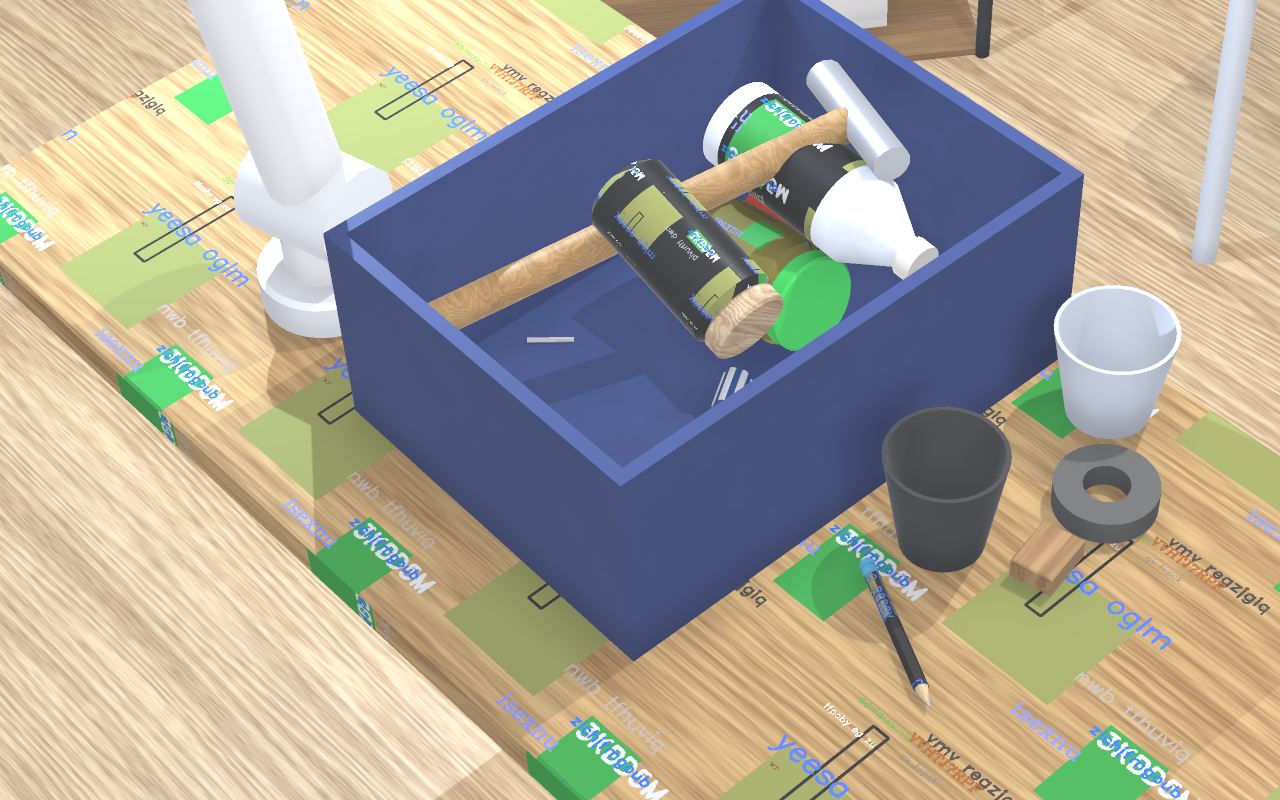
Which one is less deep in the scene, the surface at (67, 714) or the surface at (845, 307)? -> The surface at (845, 307).
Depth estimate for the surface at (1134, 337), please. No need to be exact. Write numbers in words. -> One hundred eighty centimetres.
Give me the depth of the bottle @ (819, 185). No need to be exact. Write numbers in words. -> One hundred seventy-six centimetres.
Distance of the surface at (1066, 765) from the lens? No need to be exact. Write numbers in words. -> One hundred sixty-one centimetres.
